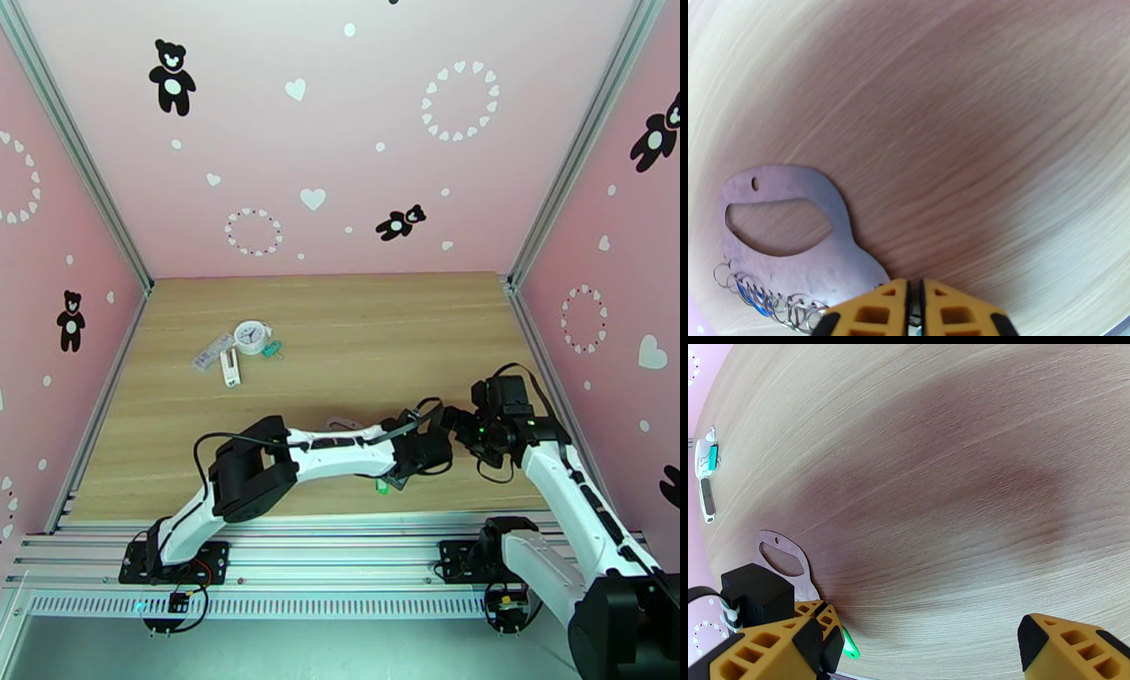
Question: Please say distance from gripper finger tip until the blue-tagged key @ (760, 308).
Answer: Roughly 13.5 centimetres.

